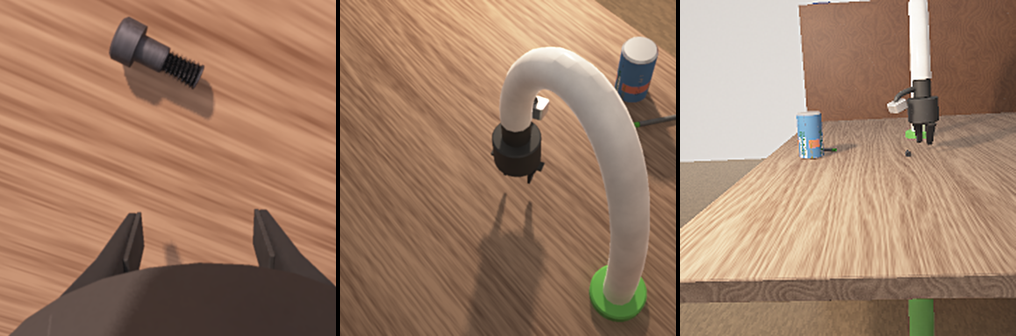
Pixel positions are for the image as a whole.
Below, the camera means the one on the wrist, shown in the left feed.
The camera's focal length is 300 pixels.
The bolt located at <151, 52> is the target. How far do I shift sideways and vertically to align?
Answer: 15 millimetres left, then 63 millimetres up
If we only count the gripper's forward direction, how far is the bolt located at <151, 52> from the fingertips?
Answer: 8 millimetres
